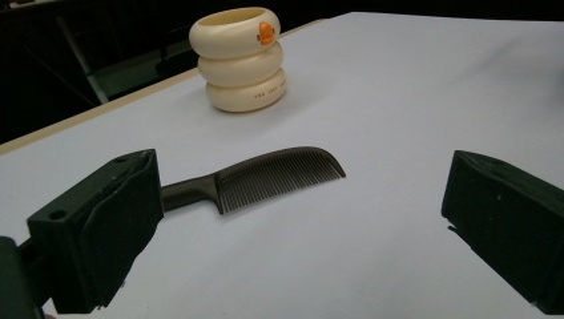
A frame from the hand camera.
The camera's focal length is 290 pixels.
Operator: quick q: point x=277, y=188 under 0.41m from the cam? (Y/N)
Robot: Y
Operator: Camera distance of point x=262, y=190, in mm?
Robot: about 229mm
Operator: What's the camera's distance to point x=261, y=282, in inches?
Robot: about 6.8in
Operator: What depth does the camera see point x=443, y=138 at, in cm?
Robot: about 25.9cm
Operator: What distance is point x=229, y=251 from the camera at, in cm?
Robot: about 19.3cm
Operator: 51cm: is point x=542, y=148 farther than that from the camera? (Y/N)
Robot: N
